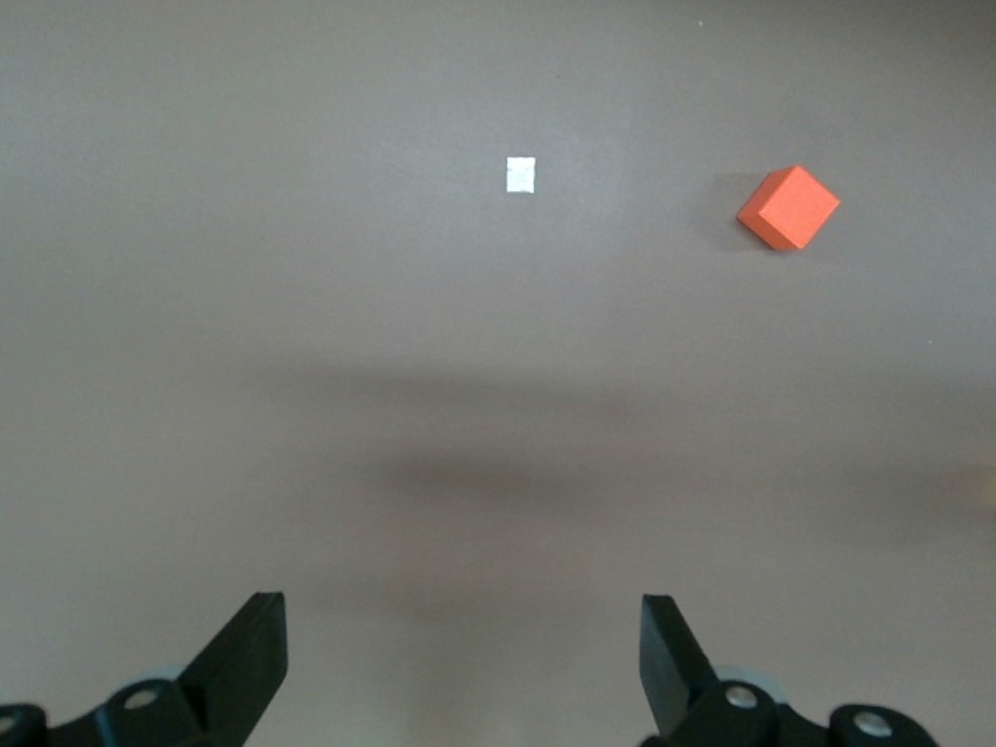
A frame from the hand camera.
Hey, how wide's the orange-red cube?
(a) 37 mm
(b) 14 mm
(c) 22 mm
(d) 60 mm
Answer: d
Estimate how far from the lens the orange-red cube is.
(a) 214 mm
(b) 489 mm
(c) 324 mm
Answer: b
